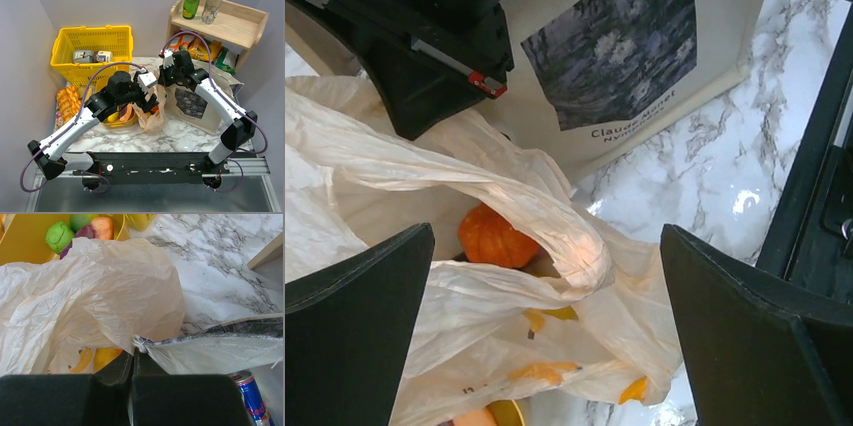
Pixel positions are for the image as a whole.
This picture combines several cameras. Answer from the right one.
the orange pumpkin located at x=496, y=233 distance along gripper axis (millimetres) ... 107
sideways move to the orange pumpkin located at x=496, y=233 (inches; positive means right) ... -2.0
